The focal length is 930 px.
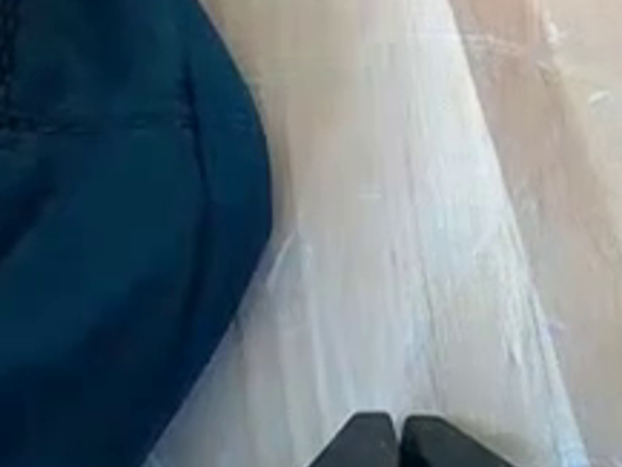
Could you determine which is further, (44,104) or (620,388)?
(44,104)

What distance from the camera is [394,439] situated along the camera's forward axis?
0.310 feet

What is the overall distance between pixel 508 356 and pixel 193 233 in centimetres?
4.4

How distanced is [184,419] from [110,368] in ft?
0.041

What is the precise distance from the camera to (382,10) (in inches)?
4.84

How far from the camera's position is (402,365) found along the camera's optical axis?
0.366 ft

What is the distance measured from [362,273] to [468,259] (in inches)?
0.54

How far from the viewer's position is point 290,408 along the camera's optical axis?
118 millimetres

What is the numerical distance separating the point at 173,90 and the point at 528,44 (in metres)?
0.047

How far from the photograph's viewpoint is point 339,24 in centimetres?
12.6

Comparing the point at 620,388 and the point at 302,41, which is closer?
the point at 620,388

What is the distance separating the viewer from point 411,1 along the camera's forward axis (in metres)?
0.121

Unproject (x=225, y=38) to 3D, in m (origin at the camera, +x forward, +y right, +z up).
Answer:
(0.134, -0.012, 0.027)

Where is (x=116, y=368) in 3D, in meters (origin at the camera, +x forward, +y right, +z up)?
(0.121, -0.026, -0.018)

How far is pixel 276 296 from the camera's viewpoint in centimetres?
12.2

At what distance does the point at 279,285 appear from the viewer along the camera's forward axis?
0.122 m

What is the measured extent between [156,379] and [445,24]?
0.059 meters

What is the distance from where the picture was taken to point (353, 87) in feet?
0.403

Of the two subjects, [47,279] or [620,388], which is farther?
[47,279]

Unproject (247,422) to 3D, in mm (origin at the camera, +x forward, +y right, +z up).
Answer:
(120, -8, -25)

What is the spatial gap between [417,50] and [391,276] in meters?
0.029
